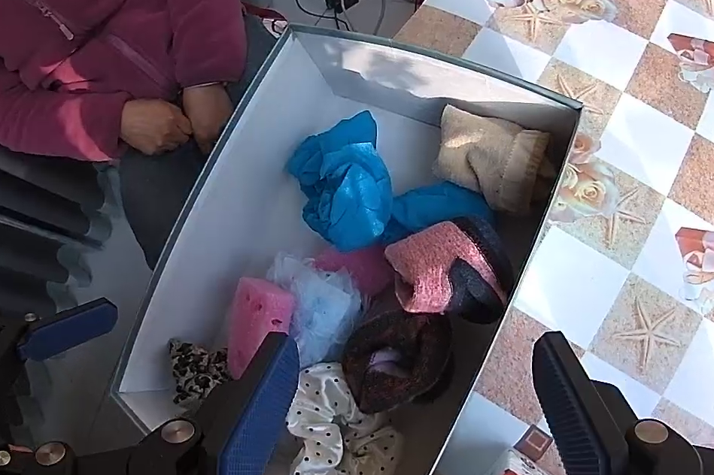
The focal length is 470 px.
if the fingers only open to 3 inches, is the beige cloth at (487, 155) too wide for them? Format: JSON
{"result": false}
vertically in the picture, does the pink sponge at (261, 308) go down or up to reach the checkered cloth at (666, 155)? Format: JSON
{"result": "up"}
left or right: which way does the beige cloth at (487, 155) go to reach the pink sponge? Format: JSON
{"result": "left"}
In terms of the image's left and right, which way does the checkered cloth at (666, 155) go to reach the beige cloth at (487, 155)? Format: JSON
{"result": "left"}
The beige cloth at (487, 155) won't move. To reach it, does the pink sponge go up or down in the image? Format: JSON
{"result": "up"}
